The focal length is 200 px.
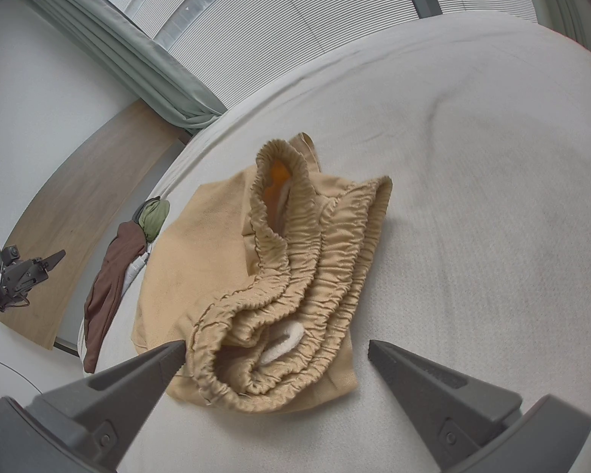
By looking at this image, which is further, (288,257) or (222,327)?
(288,257)

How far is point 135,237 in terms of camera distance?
410mm

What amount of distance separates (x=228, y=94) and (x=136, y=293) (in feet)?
4.143

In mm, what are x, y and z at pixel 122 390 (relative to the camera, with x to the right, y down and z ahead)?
(-52, 47, 36)

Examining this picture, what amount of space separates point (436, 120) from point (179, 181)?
0.651 meters

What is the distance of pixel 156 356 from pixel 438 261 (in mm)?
142

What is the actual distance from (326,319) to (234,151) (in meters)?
0.409

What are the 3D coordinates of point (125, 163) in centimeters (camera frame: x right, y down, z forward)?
(-90.9, -41.3, 80.1)

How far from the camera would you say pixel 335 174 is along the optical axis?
0.173 metres

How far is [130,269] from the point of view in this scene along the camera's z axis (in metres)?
0.345

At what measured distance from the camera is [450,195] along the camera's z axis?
105mm

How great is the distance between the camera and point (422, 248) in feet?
0.328

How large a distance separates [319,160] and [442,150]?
0.115m

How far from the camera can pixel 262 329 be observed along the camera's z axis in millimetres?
80

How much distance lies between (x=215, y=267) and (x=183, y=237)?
0.244 feet

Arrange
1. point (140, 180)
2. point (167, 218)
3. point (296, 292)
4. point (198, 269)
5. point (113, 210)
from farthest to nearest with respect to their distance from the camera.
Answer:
point (140, 180) → point (113, 210) → point (167, 218) → point (198, 269) → point (296, 292)

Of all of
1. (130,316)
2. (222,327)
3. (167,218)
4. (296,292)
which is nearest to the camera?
(222,327)

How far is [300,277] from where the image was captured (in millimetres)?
105

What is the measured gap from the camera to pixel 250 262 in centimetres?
13.8

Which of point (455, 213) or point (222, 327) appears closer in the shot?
point (222, 327)

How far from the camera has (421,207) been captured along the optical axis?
0.369ft

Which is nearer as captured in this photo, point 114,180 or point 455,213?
point 455,213

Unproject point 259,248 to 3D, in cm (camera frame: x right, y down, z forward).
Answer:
(-2.4, 0.8, 12.7)
